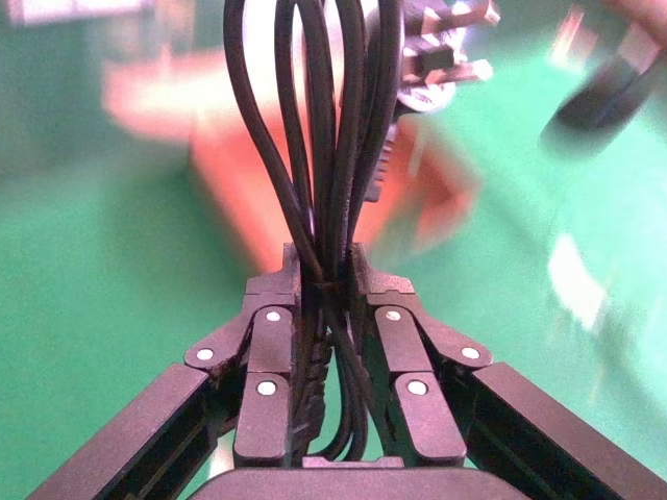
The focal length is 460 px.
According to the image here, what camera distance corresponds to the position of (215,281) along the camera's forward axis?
465mm

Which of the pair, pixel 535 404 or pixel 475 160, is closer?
pixel 535 404

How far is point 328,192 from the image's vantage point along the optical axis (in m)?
0.14

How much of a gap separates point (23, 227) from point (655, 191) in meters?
0.84

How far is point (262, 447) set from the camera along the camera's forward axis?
0.08 m

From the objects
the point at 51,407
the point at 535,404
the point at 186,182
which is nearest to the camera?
the point at 535,404

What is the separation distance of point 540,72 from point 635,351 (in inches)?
18.25

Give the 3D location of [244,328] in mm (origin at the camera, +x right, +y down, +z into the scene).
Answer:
(-23, 20, 115)

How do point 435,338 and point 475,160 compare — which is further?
point 475,160

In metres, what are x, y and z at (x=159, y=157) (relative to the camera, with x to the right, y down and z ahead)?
(-0.205, -0.109, 0.520)

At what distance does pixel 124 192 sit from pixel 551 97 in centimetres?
65.9

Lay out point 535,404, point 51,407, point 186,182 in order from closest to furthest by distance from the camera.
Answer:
point 535,404, point 51,407, point 186,182

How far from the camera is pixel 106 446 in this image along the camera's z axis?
0.08 metres

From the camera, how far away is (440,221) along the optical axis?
1.900ft

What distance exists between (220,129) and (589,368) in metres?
0.52

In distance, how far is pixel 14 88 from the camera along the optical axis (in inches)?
20.24

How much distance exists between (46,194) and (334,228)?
44.6 centimetres

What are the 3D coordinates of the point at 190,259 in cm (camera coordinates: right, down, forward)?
(-15.2, 1.0, 46.9)

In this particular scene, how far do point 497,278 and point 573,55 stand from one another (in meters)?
0.51

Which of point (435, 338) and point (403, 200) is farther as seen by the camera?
point (403, 200)

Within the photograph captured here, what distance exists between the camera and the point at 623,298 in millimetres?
598

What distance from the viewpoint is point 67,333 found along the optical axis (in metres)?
0.40

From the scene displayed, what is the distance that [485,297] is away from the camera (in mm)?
550
